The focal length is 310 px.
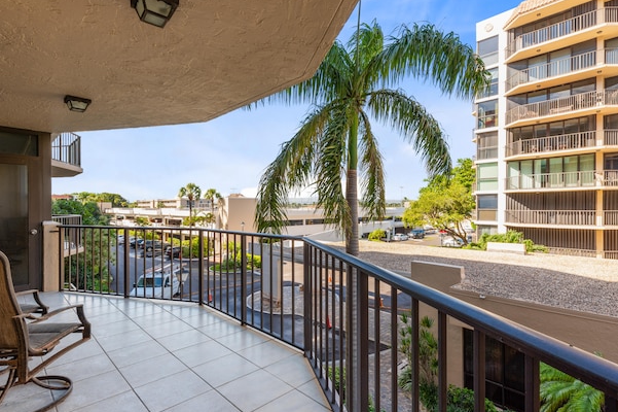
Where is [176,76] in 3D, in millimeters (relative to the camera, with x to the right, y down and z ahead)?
(-1199, -1169, 2778)

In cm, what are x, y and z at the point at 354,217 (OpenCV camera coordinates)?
(79, 20, 529)

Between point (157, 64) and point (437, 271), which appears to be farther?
point (437, 271)

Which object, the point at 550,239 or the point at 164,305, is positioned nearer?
the point at 164,305

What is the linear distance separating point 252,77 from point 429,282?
18.2 feet

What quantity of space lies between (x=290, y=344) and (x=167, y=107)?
2966 millimetres

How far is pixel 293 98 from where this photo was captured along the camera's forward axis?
5.68 metres

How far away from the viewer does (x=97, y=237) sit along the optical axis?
11958mm

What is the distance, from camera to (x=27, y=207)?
4.63 metres

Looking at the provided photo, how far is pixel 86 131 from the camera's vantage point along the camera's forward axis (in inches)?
188

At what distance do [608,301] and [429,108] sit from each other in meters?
4.84

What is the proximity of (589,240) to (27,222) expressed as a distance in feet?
60.2

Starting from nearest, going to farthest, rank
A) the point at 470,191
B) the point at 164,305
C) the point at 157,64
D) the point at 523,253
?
the point at 157,64 → the point at 164,305 → the point at 523,253 → the point at 470,191

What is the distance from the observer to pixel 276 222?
17.2ft

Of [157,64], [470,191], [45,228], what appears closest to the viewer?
[157,64]

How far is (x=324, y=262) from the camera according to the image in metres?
2.12

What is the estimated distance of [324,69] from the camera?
536 cm

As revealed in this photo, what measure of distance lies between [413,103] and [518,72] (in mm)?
13109

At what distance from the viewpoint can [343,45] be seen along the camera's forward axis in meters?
5.62

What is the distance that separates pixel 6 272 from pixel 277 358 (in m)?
1.85

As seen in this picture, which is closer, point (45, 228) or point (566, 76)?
point (45, 228)

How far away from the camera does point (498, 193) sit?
621 inches

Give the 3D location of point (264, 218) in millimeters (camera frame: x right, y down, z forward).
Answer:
(-753, 218, 5241)
